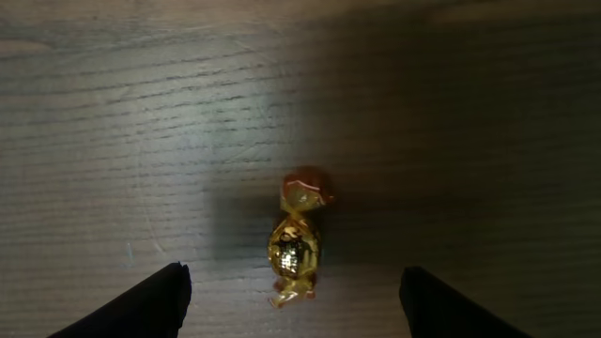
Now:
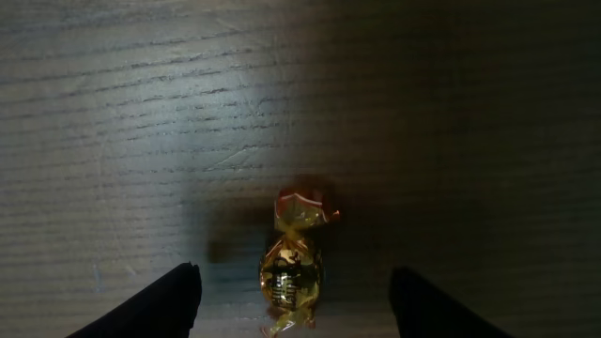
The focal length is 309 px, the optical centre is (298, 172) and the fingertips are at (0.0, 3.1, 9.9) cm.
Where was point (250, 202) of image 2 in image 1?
[260, 190]
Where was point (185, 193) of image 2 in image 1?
[207, 182]
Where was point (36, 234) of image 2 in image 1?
[82, 216]
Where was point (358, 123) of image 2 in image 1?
[349, 123]
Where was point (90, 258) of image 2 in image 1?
[125, 238]
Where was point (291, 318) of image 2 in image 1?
[294, 289]
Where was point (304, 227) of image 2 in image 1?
[305, 209]
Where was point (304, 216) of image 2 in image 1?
[305, 200]
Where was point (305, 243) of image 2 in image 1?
[305, 222]
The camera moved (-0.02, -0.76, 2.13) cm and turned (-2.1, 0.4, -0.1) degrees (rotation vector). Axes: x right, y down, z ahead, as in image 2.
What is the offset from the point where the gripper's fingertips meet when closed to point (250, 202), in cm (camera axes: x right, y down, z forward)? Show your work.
In image 1: (260, 190)
Lens distortion: small
Corrected for the turn = (260, 190) rotated by (2.1, -0.4, 0.1) degrees = (258, 179)
Parallax in y = 179 − 202 = -23 px
Pixels from centre = 179 − 172 = 7 px
Depth = (focal length × move down − pixels from centre × move ahead) ÷ parallax = (309 × (-0.76) − 7 × 2.13) ÷ (-23) = (-234.84 − 14.91) ÷ (-23) = -249.75 ÷ (-23) = 10.9 cm
Right of the camera = (x − centre x) × depth ÷ focal length = (250 − 298) × 10.9 ÷ 309 = -1.7 cm
Down from the camera = (y − centre y) × depth ÷ focal length = (202 − 172) × 10.9 ÷ 309 = 1.1 cm
From the fingertips = (right, down, depth) − fingertips = (-1.7, 1.1, 10.9) − (0.0, 3.1, 9.9) = (-1.7, -2.0, 1.0) cm
Is that point where the fingertips would close? no
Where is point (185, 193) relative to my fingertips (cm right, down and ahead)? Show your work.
In image 1: (207, 182)
Lens distortion: small
Corrected for the turn = (207, 182) rotated by (2.1, -0.4, 0.1) degrees = (205, 171)
Parallax in y = 171 − 193 = -22 px
Pixels from centre = 171 − 172 = -1 px
Depth = (focal length × move down − pixels from centre × move ahead) ÷ parallax = (309 × (-0.76) − (-1) × 2.13) ÷ (-22) = (-234.84 − (-2.13)) ÷ (-22) = -232.71 ÷ (-22) = 10.6 cm
Right of the camera = (x − centre x) × depth ÷ focal length = (185 − 298) × 10.6 ÷ 309 = -3.9 cm
Down from the camera = (y − centre y) × depth ÷ focal length = (193 − 172) × 10.6 ÷ 309 = 0.7 cm
From the fingertips = (right, down, depth) − fingertips = (-3.9, 0.7, 10.6) − (0.0, 3.1, 9.9) = (-3.9, -2.4, 0.7) cm
Is that point where the fingertips would close? no
